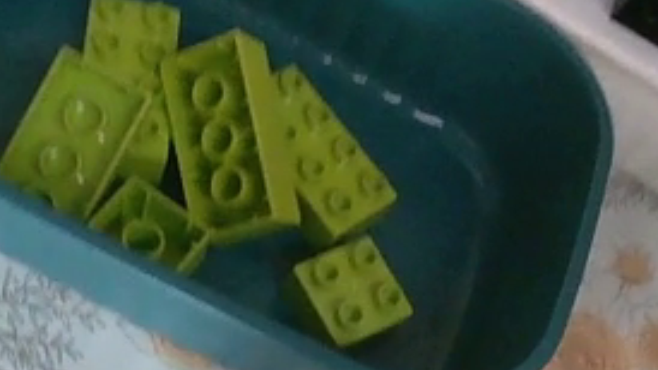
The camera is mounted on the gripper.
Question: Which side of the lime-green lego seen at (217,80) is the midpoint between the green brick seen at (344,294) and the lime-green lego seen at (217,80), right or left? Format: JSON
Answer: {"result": "right"}

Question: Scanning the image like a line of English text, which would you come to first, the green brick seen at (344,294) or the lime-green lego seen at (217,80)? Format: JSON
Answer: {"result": "the lime-green lego"}

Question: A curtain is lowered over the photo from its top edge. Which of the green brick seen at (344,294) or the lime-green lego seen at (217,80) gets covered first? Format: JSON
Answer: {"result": "the lime-green lego"}

